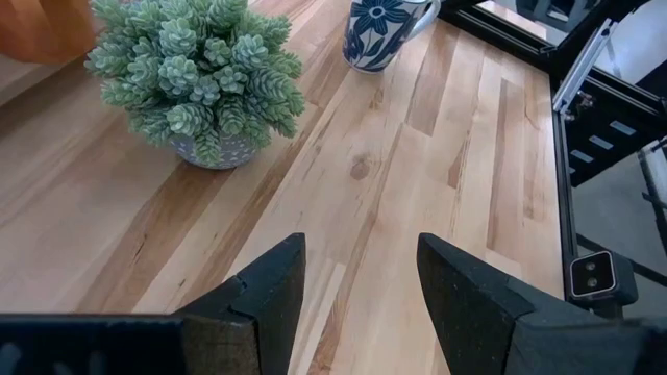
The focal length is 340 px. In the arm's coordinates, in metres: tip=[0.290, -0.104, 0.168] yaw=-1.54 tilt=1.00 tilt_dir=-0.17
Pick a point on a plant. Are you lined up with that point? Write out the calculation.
Plant: pixel (193, 64)
Going straight down, the gripper lands at: (278, 348)
Offset right in the image ≈ -0.085 m
Offset up in the image ≈ 0.128 m
Image right, in the arm's axes = (cos(yaw), sin(yaw)) = (cos(-1.54), sin(-1.54)) = (0.031, -1.000)
Image up, in the arm's axes = (-sin(yaw), cos(yaw)) = (1.000, 0.031)
Move = offset right × image right + offset up × image up = -0.085 × (0.031, -1.000) + 0.128 × (1.000, 0.031) = (0.125, 0.089) m
New position = tip + move = (0.290, -0.104) + (0.125, 0.089) = (0.415, -0.015) m
Length of the move = √(0.125² + 0.089²) = 0.153 m
Lined up (within 0.02 m)? 0.153 ≥ 0.02, so no
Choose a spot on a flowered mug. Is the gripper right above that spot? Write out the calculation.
Flowered mug: pixel (386, 21)
Going straight down, the gripper lands at: (278, 348)
Offset right in the image ≈ 0.075 m
Offset up in the image ≈ 0.334 m
Image right, in the arm's axes = (cos(yaw), sin(yaw)) = (cos(-1.54), sin(-1.54)) = (0.031, -1.000)
Image up, in the arm's axes = (-sin(yaw), cos(yaw)) = (1.000, 0.031)
Move = offset right × image right + offset up × image up = 0.075 × (0.031, -1.000) + 0.334 × (1.000, 0.031) = (0.336, -0.065) m
New position = tip + move = (0.290, -0.104) + (0.336, -0.065) = (0.626, -0.169) m
Length of the move = √(0.336² + (-0.065)²) = 0.342 m
Lined up (within 0.02 m)? 0.342 ≥ 0.02, so no
